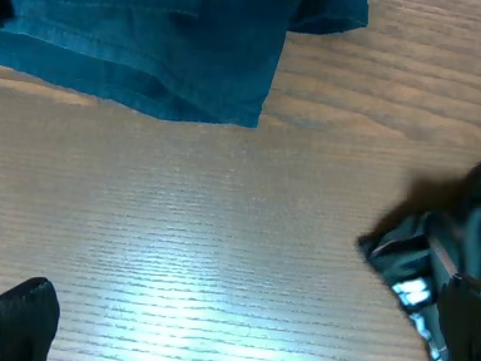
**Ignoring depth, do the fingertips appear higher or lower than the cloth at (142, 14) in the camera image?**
Lower

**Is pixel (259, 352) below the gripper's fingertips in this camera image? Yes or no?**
Yes

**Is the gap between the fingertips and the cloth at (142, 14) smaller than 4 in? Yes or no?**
No

